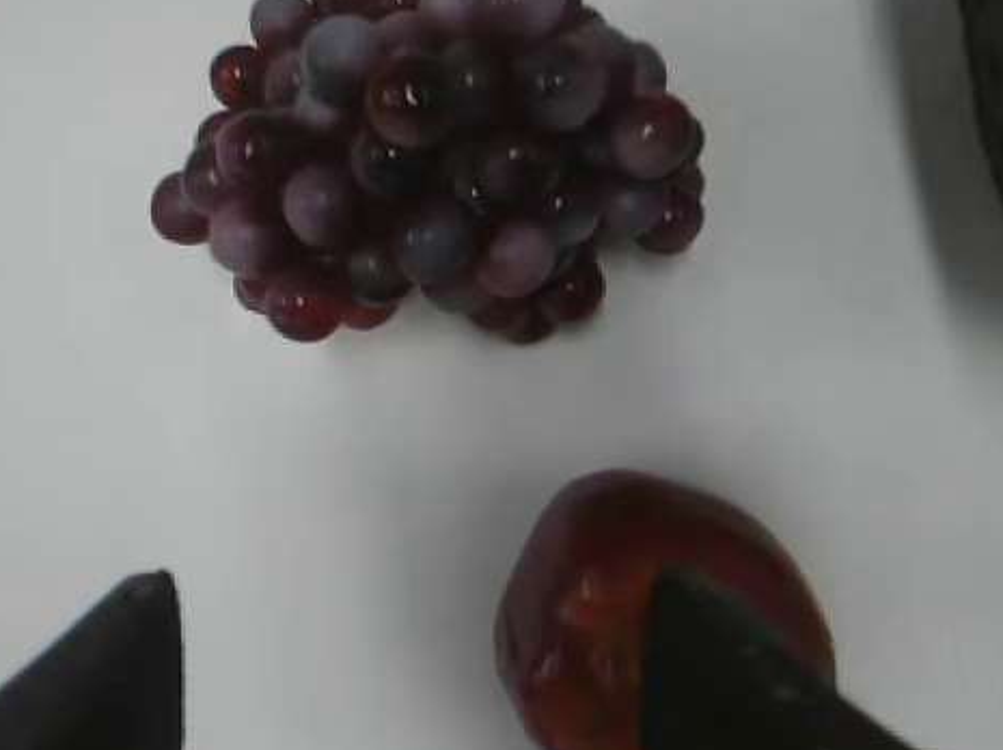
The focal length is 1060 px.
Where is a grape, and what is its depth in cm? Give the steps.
Pixel: (177, 218)
Edges: (158, 185), (193, 245)
Size in the image = sqrt((193 - 158)^2 + (245 - 185)^2) = 69 px
Real size: about 1.7 cm
Distance = focal length * real size / size in the image = 1060 * 1.7 / 69 = 26.1 cm
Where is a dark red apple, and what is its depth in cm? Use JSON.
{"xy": [570, 621], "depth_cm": 22.2}
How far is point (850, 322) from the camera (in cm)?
28.1
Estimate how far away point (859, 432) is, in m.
0.284
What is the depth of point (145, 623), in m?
0.104
